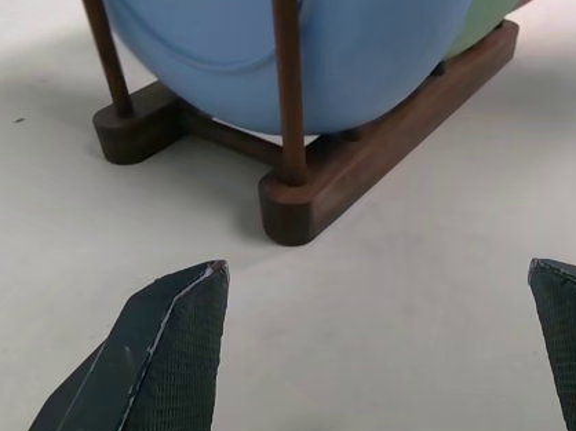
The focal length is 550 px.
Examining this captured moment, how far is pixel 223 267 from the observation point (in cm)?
10.5

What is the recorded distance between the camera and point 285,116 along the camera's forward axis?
187 mm

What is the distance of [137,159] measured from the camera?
0.248 meters

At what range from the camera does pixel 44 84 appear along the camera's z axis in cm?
29.6

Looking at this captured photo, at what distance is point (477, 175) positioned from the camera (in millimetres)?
223

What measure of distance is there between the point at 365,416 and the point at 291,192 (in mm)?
86

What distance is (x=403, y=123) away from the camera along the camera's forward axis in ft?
0.763

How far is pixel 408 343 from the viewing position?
15.9 cm

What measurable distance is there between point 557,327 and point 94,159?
0.206 metres

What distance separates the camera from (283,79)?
0.177m

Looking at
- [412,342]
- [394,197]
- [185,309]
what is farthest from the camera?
[394,197]

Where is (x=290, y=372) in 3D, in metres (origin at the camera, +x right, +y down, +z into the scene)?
(0.001, 0.044, 0.152)

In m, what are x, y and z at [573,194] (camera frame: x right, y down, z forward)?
(0.115, -0.008, 0.210)

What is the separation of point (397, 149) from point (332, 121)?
1.66 inches

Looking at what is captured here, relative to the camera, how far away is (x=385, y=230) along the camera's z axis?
0.200 meters

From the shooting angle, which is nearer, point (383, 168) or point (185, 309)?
point (185, 309)

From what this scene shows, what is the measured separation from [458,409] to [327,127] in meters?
0.113

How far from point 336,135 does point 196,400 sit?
6.17 inches

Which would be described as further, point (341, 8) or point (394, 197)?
point (394, 197)

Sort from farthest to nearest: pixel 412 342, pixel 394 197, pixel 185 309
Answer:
pixel 394 197 → pixel 412 342 → pixel 185 309

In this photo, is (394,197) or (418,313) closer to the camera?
(418,313)

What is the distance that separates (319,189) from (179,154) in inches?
3.07

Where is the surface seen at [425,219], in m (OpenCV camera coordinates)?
(0.052, 0.002, 0.203)
